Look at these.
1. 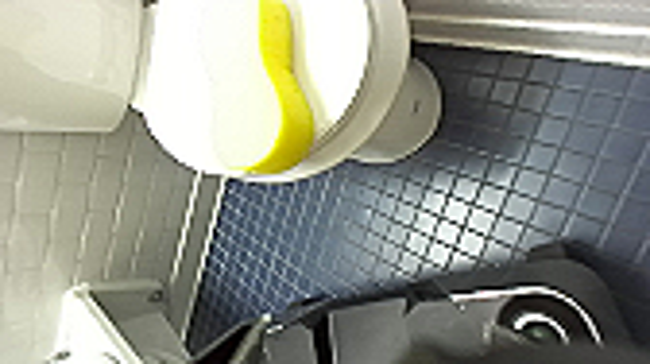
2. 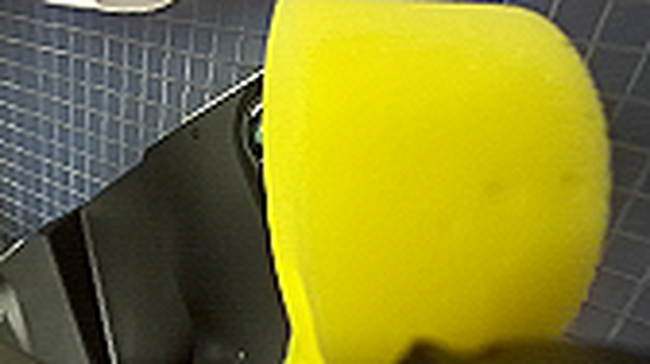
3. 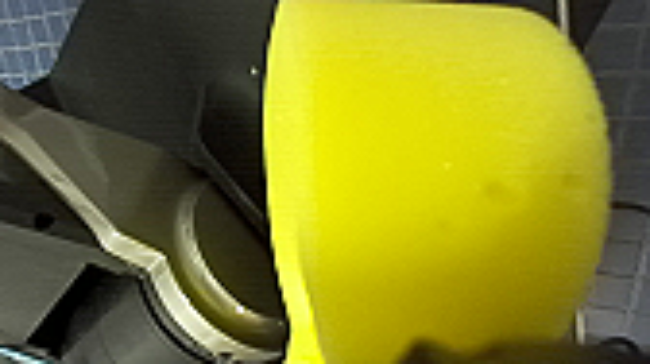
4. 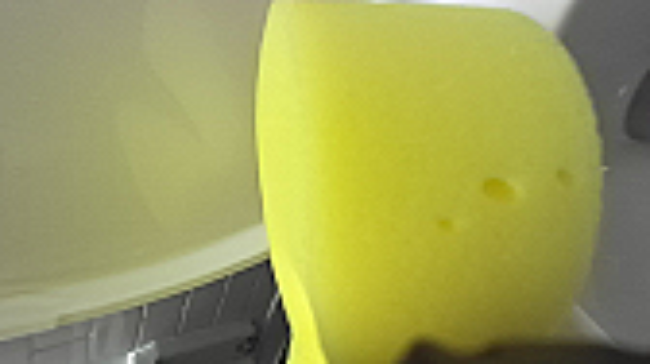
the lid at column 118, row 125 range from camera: 0.163 m
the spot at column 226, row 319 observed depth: 0.772 m
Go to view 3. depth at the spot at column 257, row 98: 0.237 m
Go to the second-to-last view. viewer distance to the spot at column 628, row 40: 0.384 m
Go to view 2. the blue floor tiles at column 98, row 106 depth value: 0.726 m
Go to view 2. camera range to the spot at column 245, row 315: 0.297 m
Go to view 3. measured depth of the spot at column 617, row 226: 0.446 m
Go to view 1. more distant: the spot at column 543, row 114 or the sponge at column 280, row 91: the spot at column 543, row 114
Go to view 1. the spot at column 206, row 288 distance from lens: 1.288 m
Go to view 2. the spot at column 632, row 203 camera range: 0.404 m
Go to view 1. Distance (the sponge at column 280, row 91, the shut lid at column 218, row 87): 0.092 m
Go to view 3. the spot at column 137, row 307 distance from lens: 0.184 m
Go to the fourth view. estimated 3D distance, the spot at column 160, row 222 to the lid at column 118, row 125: 0.054 m
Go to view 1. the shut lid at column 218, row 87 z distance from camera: 0.410 m
